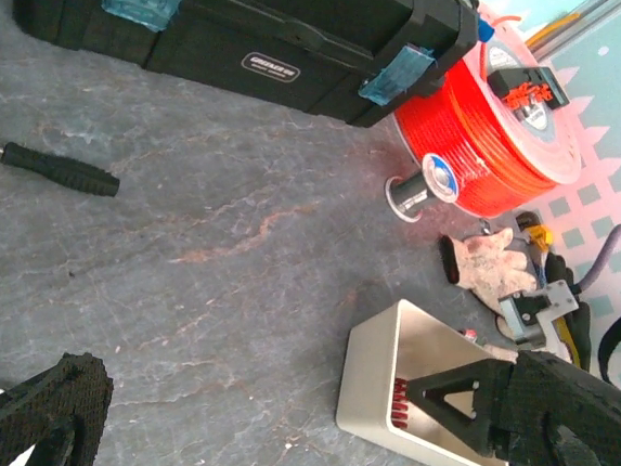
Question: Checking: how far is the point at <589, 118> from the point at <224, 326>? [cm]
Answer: They're about 71.9 centimeters apart.

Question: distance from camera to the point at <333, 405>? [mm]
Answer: 364 millimeters.

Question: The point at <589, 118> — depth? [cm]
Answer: Roughly 72.0 centimeters.

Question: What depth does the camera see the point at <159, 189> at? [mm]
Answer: That's 354 millimeters.

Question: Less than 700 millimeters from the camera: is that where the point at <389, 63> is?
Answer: Yes

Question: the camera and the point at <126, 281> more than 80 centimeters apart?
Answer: No

